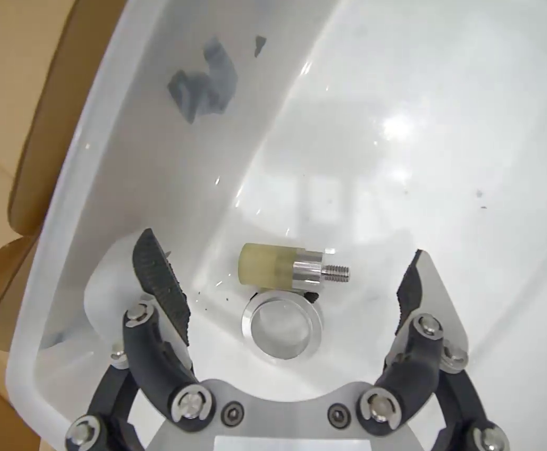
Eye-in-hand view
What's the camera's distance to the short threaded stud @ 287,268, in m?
0.152
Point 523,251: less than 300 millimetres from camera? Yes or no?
yes
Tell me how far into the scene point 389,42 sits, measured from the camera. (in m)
0.135
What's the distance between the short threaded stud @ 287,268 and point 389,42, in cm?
13.8
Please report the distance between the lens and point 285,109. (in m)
0.150
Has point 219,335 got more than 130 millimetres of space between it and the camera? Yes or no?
yes
